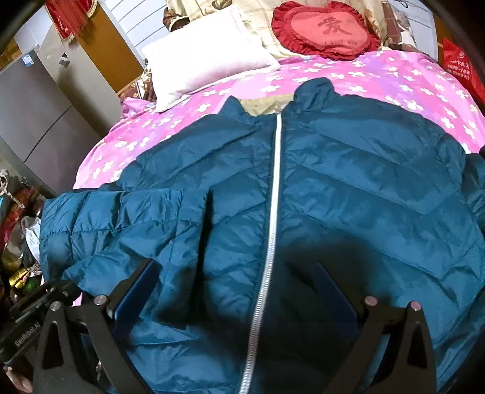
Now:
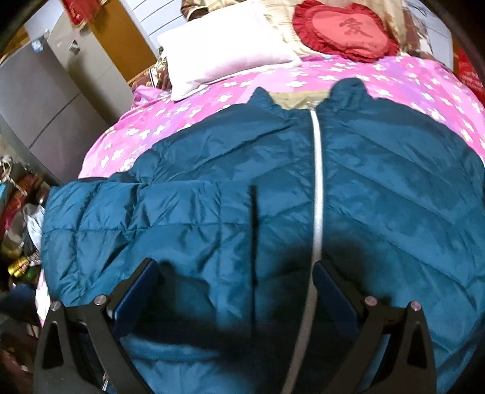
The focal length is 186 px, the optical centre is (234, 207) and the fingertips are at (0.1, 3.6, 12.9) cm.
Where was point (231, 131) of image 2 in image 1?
[202, 141]
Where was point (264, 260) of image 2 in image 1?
[223, 255]
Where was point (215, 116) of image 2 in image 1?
[190, 127]
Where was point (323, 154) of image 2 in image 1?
[282, 156]
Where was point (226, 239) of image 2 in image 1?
[180, 233]
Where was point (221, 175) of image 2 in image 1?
[190, 182]
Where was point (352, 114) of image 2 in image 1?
[315, 114]
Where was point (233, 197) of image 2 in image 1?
[190, 201]
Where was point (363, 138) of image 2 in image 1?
[323, 137]
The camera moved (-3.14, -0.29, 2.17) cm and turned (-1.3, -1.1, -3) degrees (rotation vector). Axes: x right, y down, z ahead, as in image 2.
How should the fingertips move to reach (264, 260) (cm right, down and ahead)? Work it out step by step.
Match in image 1: (223, 255)
Lens distortion: small
Without the rotation = (223, 255) rotated by (1.3, 1.1, 3) degrees = (224, 250)
Disparity in x = 224 - 264 = -40 px
Pixels from centre = 224 - 234 = -10 px
Depth = (focal length × move right - pixels from centre × move ahead) / disparity = (186 × (-3.14) - (-10) × 2.17) / (-40) = (-584.04 - (-21.7)) / (-40) = -562.34 / (-40) = 14.1 cm
Right of the camera ≈ 2.4 cm
Down from the camera ≈ 4.2 cm
Offset = (right, down, depth) - fingertips = (2.4, 4.2, 14.1) - (0.1, 3.6, 12.9) = (2.3, 0.6, 1.2) cm
If I closed now, would that point be between the fingertips? maybe
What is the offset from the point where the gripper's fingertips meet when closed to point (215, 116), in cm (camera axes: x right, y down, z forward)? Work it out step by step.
Match in image 1: (190, 127)
Lens distortion: too large to triangulate
Estimated depth ≈ 24.6 cm
Right of the camera ≈ -2.7 cm
Down from the camera ≈ -13.1 cm
Offset = (right, down, depth) - fingertips = (-2.7, -13.1, 24.6) - (0.1, 3.6, 12.9) = (-2.8, -16.7, 11.7) cm
If I closed now, would that point be between the fingertips? no
